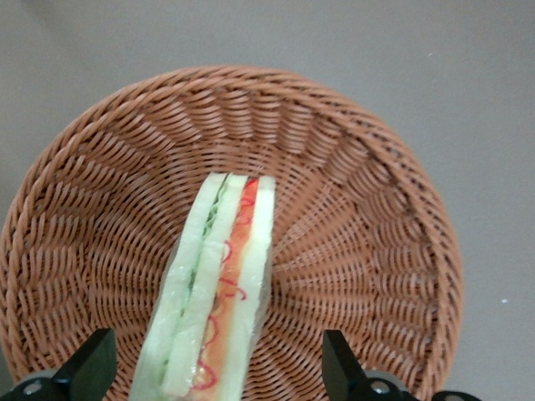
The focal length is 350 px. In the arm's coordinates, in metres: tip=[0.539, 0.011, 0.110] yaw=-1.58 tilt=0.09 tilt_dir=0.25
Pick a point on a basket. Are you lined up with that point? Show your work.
Basket: pixel (366, 262)
Where the gripper would land: (222, 334)
Offset right in the picture ≈ 0.097 m
Offset up in the picture ≈ 0.015 m
Picture right, in the arm's axes = (cos(yaw), sin(yaw)) = (cos(-1.58), sin(-1.58)) = (-0.009, -1.000)
Picture up, in the arm's axes = (-sin(yaw), cos(yaw)) = (1.000, -0.009)
Move = offset right × picture right + offset up × picture up = 0.097 × (-0.009, -1.000) + 0.015 × (1.000, -0.009) = (0.014, -0.097) m
New position = tip + move = (0.539, 0.011) + (0.014, -0.097) = (0.553, -0.086) m
Length of the move = √(0.014² + (-0.097)²) = 0.098 m
Lined up (within 0.02 m)? 0.098 ≥ 0.02, so no
